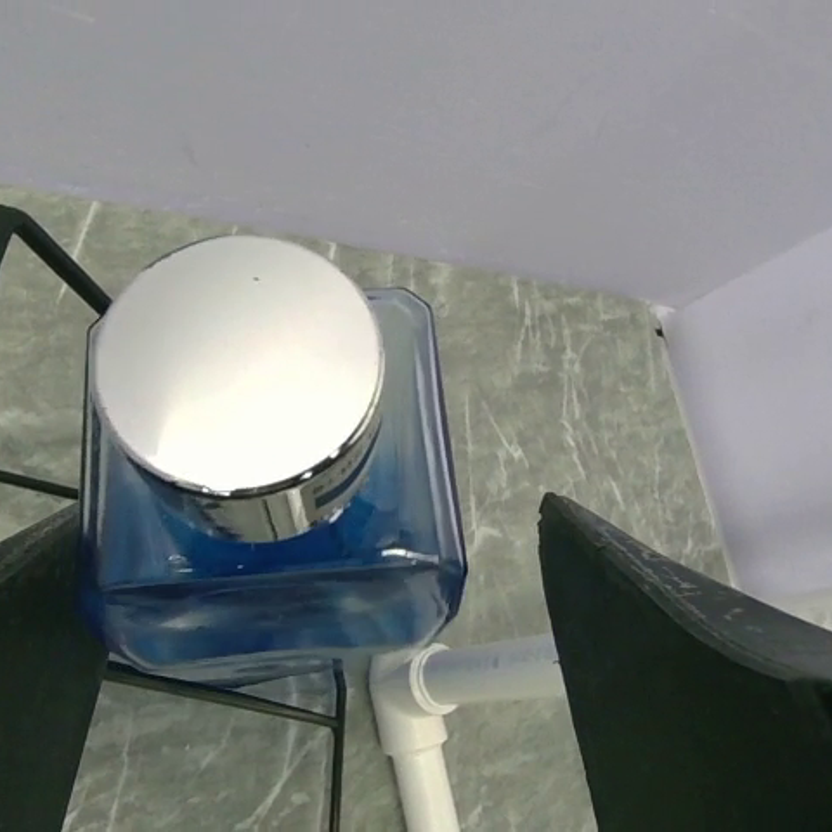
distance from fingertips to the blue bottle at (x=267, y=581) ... 5cm
